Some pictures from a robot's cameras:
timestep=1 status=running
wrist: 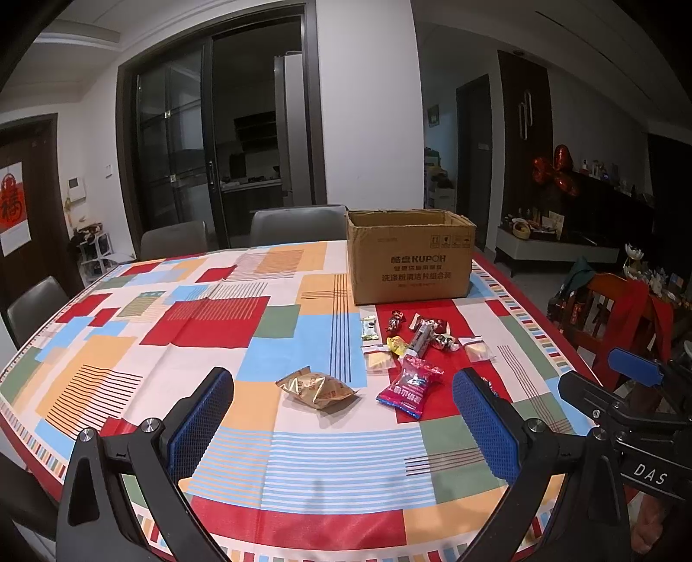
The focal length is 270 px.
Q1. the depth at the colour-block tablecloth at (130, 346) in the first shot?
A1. 0.41 m

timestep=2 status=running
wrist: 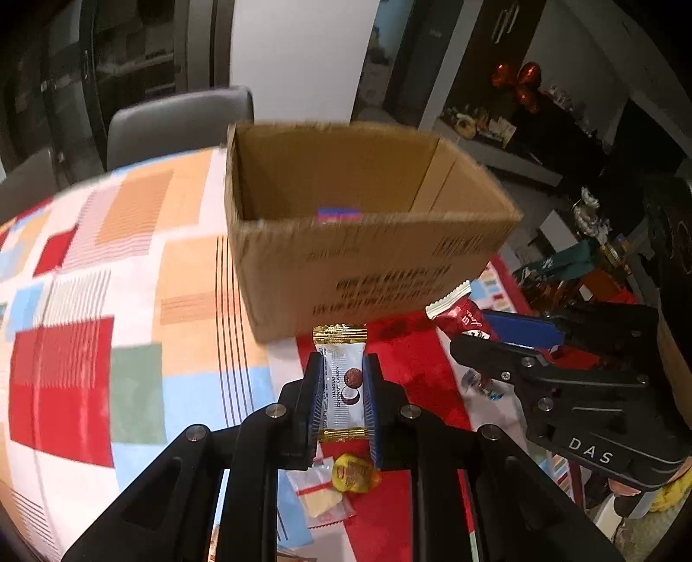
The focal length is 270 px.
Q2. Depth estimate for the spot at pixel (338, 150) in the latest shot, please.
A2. 0.25 m

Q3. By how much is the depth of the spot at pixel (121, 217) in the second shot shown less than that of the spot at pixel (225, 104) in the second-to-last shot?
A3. 2.54 m

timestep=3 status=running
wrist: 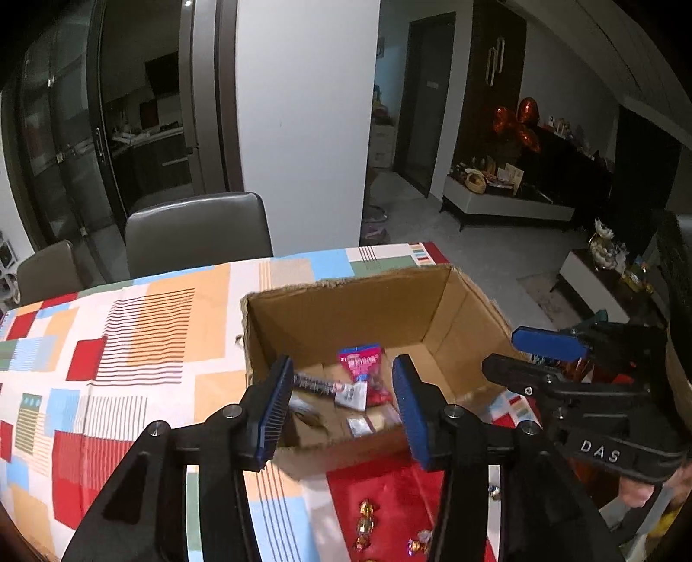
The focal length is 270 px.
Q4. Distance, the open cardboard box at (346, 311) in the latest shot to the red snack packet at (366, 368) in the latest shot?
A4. 0.08 m

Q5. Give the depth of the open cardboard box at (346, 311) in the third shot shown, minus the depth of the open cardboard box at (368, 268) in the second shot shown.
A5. 0.10 m

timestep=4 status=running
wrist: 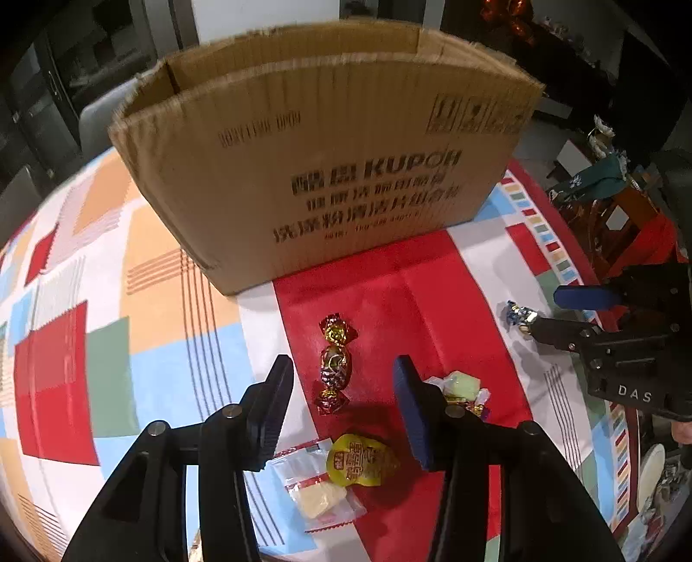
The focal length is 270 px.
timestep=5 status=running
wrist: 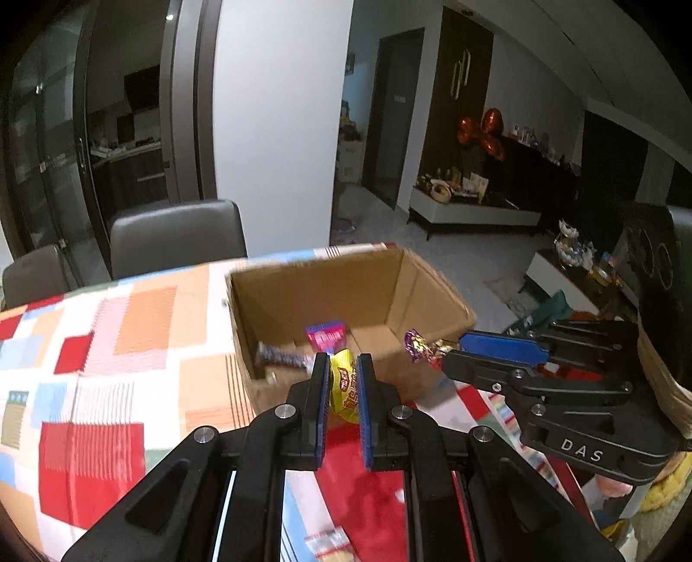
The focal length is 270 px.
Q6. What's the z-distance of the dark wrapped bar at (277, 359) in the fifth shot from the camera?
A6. 0.34 m

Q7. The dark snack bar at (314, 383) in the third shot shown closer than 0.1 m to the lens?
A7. no

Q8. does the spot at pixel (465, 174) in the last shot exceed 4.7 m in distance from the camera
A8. no

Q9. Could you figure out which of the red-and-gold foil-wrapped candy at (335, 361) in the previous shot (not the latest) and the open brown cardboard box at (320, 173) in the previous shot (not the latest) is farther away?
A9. the red-and-gold foil-wrapped candy

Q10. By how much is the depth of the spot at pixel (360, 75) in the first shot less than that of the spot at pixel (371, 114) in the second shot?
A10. 1.47 m

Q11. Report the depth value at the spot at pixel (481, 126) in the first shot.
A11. 2.40 m

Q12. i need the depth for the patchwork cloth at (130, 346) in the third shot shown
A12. 0.35 m

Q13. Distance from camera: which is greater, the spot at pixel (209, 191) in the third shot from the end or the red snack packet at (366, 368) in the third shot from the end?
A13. the spot at pixel (209, 191) in the third shot from the end

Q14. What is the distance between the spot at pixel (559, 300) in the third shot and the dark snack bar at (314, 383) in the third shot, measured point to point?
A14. 2.17 m

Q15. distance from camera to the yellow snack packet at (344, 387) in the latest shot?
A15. 0.12 m

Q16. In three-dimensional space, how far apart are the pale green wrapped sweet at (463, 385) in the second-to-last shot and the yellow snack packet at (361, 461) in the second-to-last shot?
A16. 0.08 m

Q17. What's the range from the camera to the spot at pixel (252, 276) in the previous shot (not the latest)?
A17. 0.18 m

